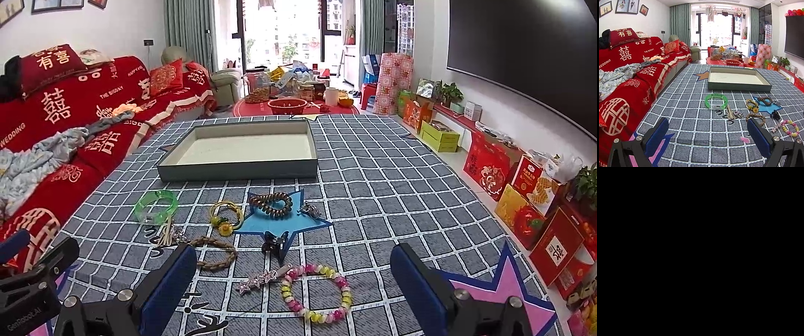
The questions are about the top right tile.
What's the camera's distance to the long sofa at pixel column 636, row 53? About 128.1 centimeters
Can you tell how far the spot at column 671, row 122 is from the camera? About 23.7 centimeters
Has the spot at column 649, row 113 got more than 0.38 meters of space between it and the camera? No
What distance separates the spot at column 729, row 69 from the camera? About 53.6 centimeters
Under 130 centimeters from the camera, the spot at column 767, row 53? No
